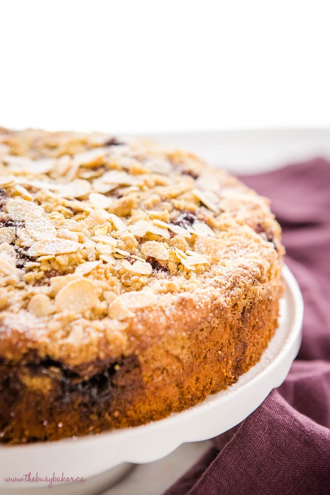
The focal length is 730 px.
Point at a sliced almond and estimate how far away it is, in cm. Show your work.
Position in the image: (53, 247)
Edges: (28, 249), (80, 245)
Size in the image = √((80 - 28)² + (249 - 245)²) = 52 px
Physical size ≈ 1.9 cm
Distance from the camera = focal length × physical size / size in the image = 730 × 1.9 / 52 = 26.7 cm
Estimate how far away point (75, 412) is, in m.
0.240
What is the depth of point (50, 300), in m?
0.249
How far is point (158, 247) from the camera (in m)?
0.278
